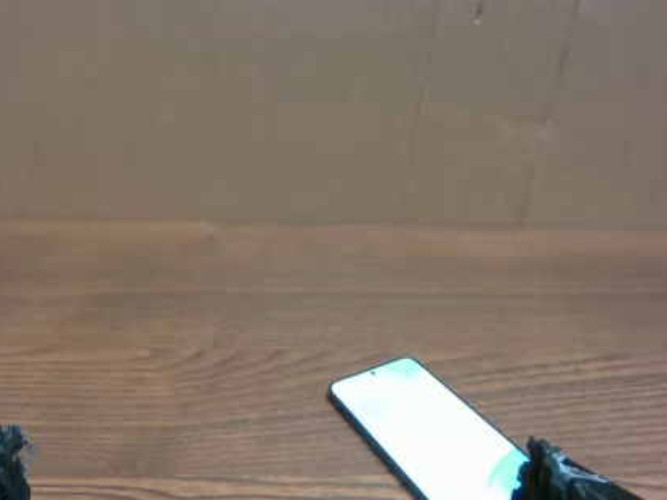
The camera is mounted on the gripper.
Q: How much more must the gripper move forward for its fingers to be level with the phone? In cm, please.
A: 15.9cm
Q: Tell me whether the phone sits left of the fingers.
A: no
